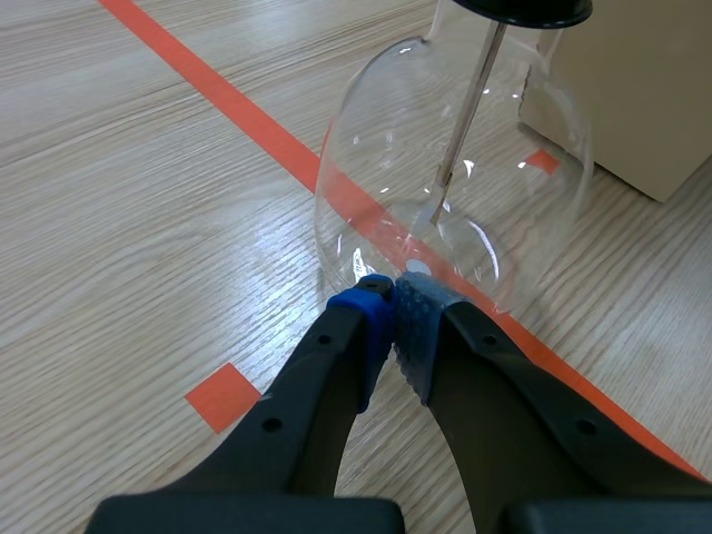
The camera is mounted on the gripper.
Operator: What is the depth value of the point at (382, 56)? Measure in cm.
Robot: I'd say 13.3 centimeters.
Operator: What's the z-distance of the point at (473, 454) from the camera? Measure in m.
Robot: About 0.088 meters from the camera.
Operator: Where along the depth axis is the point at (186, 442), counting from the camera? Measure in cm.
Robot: Maybe 14.9 centimeters.
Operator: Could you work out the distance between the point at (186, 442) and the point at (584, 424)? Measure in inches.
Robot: Just about 5.1 inches.
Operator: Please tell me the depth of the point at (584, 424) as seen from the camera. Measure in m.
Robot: It's 0.065 meters away.
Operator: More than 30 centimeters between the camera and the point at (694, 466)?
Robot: No.
